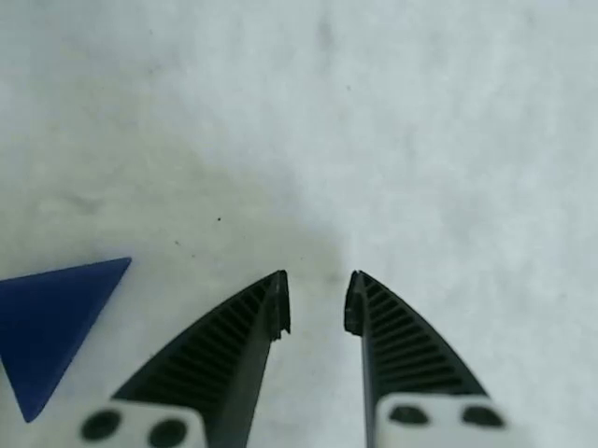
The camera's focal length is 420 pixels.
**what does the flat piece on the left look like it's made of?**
probably plastic

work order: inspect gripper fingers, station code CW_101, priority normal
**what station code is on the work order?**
CW_101

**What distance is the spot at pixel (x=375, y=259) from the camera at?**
129 millimetres

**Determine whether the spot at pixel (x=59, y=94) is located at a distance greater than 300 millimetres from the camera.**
no

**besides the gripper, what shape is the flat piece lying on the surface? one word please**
triangle

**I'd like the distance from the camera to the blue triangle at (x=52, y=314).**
128 millimetres

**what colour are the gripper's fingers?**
the gripper's fingers are black.

